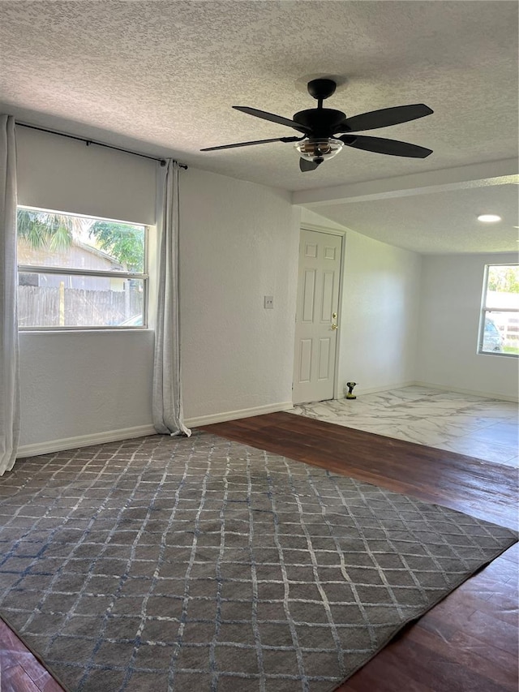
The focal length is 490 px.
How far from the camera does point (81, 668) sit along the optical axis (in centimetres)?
164

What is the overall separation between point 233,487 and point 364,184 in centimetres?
311

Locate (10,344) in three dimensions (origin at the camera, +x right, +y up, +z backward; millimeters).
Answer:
(-1750, 11, -3422)

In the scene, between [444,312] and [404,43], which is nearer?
[404,43]

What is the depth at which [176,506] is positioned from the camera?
115 inches

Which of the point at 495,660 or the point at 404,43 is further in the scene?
the point at 404,43

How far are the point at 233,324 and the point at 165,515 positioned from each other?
100 inches

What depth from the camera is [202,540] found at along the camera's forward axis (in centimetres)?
252

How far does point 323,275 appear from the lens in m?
6.16

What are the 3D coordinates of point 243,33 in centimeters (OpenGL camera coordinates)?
(-7, 139, -216)

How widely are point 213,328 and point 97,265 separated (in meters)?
1.28

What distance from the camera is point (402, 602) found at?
6.79ft

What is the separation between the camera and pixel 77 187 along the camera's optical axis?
12.4 ft

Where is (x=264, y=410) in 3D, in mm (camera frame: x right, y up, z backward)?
(59, -718, -5449)

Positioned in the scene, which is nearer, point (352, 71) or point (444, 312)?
point (352, 71)

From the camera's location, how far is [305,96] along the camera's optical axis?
9.34ft

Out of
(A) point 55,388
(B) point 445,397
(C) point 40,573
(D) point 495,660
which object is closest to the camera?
(D) point 495,660

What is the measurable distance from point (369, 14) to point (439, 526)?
102 inches

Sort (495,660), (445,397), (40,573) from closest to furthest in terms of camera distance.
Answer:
(495,660), (40,573), (445,397)

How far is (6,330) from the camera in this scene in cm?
340

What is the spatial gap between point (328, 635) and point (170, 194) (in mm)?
3572

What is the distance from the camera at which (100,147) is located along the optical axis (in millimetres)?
3881

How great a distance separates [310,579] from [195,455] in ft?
5.98
